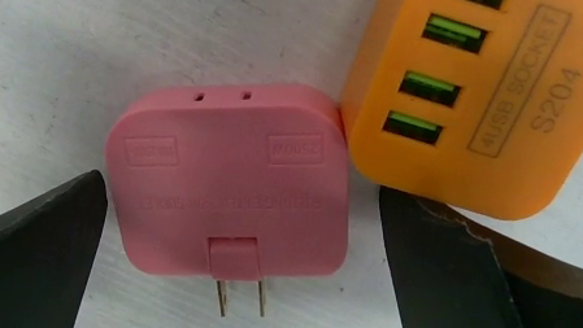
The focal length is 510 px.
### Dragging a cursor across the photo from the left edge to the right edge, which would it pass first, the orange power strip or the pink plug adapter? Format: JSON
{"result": "the pink plug adapter"}

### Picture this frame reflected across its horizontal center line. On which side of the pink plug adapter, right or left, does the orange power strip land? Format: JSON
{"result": "right"}

